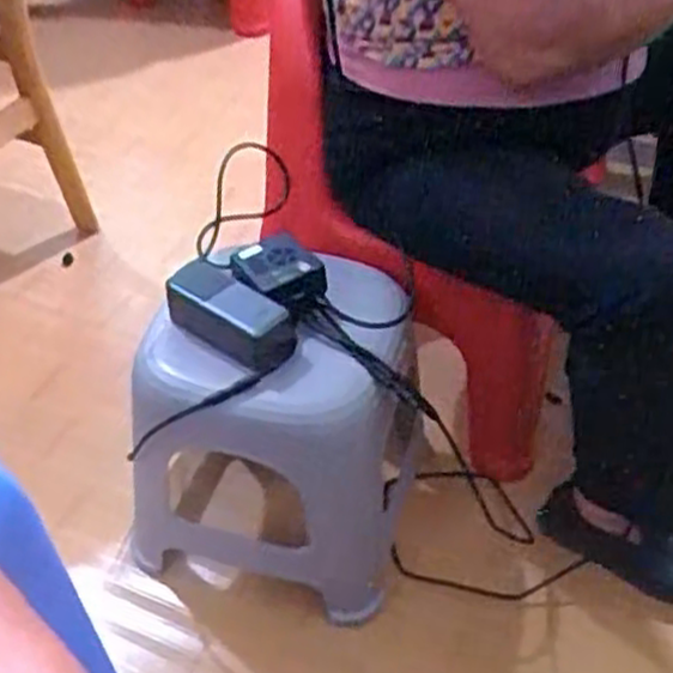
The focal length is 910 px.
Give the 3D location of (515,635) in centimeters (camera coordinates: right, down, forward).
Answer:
(20.7, 34.6, 104.6)

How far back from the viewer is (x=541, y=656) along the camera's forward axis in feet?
3.361

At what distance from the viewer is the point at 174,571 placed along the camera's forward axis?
1.069 metres

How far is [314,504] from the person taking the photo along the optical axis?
0.990 m

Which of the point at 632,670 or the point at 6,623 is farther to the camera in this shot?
the point at 632,670

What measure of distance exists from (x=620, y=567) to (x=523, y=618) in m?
0.135

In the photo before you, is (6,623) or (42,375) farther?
(42,375)

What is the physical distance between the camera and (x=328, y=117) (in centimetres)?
116.4

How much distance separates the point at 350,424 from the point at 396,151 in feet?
1.163

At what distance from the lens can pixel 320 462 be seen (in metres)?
0.947

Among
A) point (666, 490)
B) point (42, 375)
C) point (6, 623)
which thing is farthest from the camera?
point (42, 375)

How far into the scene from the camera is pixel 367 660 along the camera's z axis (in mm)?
1036

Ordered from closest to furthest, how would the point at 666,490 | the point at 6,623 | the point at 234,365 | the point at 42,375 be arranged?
the point at 6,623
the point at 234,365
the point at 666,490
the point at 42,375

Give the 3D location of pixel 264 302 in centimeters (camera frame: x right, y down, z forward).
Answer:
(-7.8, -3.7, 97.8)

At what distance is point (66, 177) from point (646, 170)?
1103 millimetres

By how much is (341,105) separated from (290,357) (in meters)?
0.362

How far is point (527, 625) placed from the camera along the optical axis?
3.458 ft

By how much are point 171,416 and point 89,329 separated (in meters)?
0.649

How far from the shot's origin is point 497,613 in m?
1.068

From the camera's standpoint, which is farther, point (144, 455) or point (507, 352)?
point (507, 352)

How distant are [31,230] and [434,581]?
1.135m

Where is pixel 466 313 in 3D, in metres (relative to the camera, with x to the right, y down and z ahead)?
(0.159, -0.028, 1.117)

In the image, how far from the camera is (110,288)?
1724mm
